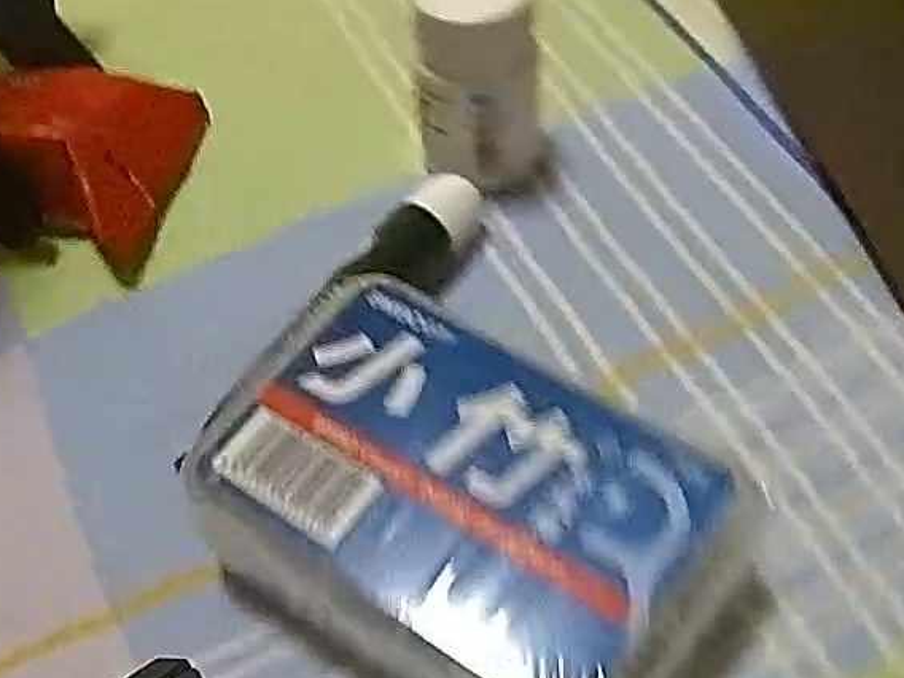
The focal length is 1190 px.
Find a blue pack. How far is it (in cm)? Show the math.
Pixel: (468, 522)
Edge pixels: (374, 671), (554, 374)
Size in pixels = √((554 - 374)² + (671 - 374)²) = 347 px
Real size ≈ 5.8 cm
Depth = focal length · real size / size in pixels = 1190 · 5.8 / 347 = 19.9 cm
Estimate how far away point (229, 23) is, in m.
0.303
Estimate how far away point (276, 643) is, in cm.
20.2
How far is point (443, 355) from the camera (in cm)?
20.0
